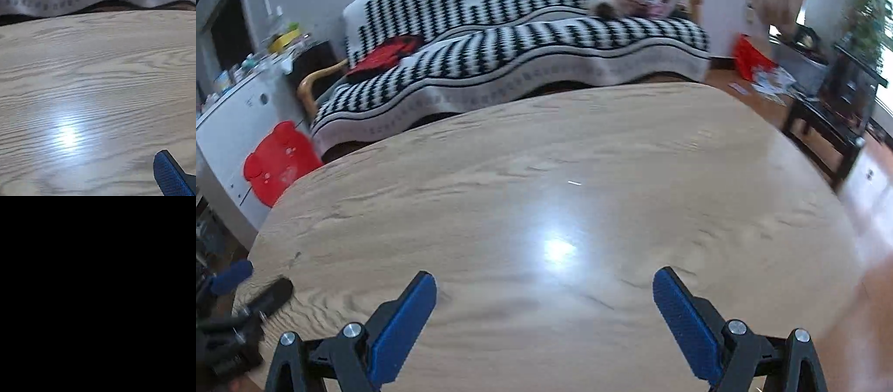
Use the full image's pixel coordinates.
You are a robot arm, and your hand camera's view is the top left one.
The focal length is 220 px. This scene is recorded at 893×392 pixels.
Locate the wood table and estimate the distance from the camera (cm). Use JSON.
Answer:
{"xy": [61, 81], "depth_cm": 33.2}

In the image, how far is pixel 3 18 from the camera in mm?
741

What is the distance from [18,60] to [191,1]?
3.180 feet

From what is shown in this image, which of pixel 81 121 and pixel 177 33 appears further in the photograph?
pixel 177 33

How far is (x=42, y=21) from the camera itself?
46.1 cm

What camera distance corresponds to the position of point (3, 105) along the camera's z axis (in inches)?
11.49

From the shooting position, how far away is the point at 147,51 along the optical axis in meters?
0.404

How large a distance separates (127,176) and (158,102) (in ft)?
0.420

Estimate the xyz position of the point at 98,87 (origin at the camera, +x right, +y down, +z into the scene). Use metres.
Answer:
(0.000, -0.015, 0.330)

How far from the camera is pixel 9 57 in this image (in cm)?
36.4

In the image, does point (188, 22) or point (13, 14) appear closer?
point (188, 22)

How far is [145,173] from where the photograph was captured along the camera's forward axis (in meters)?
0.242

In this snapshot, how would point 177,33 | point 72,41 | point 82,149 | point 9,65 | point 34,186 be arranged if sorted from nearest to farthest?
point 34,186 → point 82,149 → point 9,65 → point 72,41 → point 177,33

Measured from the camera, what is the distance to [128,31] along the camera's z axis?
45.0 cm

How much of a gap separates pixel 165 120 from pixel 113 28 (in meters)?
0.243

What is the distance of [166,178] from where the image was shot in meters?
0.101

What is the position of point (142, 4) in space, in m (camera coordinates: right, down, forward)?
(0.201, -0.398, 0.874)
